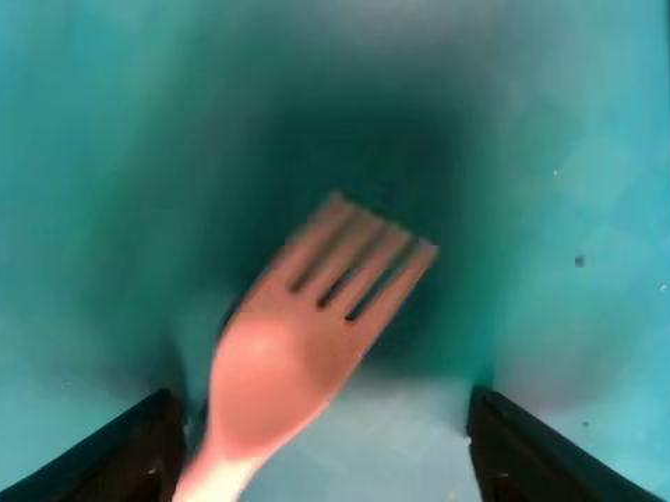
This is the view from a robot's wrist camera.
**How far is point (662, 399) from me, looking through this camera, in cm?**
Around 9.6 cm.

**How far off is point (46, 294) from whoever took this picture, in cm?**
About 9.2 cm from the camera.

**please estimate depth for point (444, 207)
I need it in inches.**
It's roughly 3.3 in from the lens.

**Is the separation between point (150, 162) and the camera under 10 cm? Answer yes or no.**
Yes

